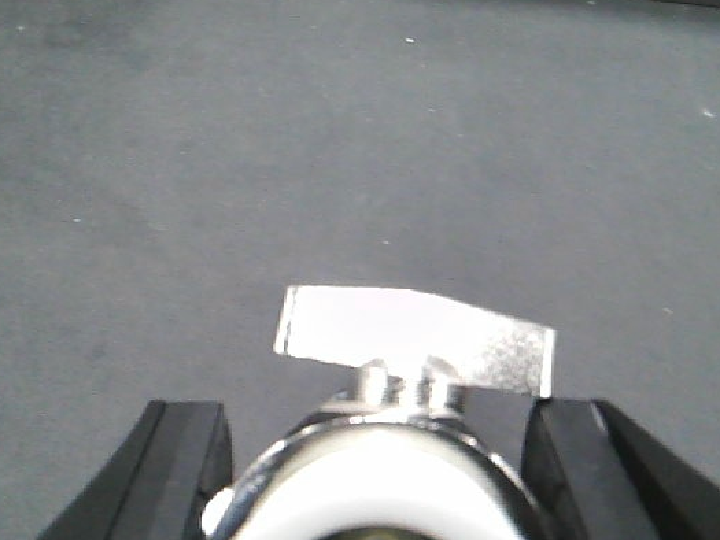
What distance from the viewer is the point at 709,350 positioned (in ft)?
1.747

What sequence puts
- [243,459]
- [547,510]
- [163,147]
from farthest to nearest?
[163,147] → [243,459] → [547,510]

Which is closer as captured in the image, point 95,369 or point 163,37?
point 95,369

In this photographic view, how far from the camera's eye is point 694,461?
0.480 m

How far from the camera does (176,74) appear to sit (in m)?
0.708

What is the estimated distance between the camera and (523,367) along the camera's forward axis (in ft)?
0.471

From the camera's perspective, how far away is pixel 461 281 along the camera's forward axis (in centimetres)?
56.6

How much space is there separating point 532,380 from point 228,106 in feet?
1.952

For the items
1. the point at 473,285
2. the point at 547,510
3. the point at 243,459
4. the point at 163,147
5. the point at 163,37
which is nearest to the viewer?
the point at 547,510

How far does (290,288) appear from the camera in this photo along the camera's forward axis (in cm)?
55.5

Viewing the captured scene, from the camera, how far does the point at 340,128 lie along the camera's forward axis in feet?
2.195

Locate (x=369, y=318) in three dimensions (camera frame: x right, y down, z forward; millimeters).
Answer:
(2, 10, 144)

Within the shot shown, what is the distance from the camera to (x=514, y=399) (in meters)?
0.494

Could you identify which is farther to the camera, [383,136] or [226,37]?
[226,37]

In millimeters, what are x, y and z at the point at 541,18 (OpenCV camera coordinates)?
(209, -291, 781)

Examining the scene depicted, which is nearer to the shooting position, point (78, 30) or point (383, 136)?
point (383, 136)

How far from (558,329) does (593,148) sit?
21.8 cm

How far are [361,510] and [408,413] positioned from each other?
0.102 feet

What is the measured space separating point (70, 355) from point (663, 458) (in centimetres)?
49.3

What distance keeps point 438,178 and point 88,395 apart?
34.8 centimetres

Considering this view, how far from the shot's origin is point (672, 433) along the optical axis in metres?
0.492

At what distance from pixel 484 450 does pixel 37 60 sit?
746mm

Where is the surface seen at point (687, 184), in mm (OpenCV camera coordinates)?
(309, -81, 637)
